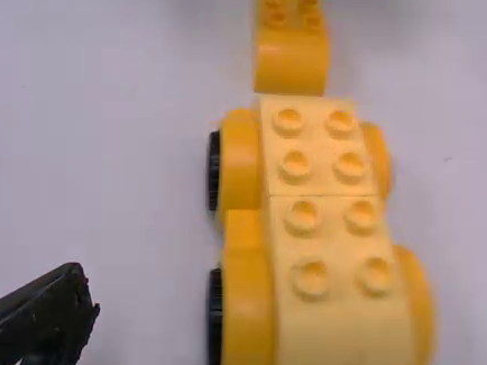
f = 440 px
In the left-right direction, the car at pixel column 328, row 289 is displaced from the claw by 0.6 centimeters right.
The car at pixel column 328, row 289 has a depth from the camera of 10.2 centimeters.
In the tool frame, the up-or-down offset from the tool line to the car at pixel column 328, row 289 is 0.6 centimeters down.
